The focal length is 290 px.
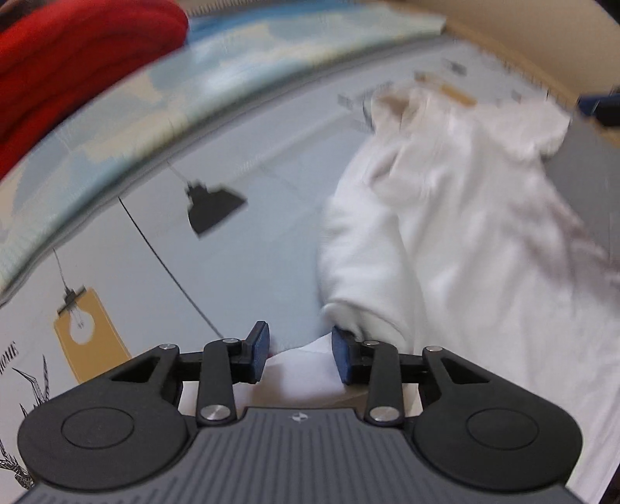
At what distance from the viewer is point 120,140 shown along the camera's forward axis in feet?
0.82

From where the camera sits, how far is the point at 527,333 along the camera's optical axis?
152 mm

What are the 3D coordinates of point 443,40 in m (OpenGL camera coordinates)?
(0.370, 0.575, -0.525)

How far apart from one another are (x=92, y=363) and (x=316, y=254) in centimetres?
17.2

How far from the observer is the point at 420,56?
416mm

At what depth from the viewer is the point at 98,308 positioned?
0.17 m

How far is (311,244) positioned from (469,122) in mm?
252

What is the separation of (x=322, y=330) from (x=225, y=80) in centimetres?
32.7

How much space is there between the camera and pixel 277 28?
1.461 ft

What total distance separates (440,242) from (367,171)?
81 mm

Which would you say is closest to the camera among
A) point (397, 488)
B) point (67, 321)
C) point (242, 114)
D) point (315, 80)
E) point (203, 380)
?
point (397, 488)

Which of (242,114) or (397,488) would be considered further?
(242,114)

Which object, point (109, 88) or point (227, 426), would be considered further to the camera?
point (109, 88)

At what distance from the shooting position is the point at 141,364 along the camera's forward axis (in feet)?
0.25

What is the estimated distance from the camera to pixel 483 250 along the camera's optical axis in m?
0.18

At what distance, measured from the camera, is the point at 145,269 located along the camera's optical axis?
182mm

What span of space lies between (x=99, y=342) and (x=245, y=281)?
4.41 inches

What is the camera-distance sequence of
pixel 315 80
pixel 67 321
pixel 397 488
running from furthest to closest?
pixel 315 80 → pixel 67 321 → pixel 397 488

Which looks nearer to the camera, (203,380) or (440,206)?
(203,380)

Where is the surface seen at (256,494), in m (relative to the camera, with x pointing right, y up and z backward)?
(-0.008, -0.041, -0.037)

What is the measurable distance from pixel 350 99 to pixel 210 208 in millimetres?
212

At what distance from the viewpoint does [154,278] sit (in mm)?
178

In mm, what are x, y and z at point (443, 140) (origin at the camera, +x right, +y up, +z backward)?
(142, 119, -248)
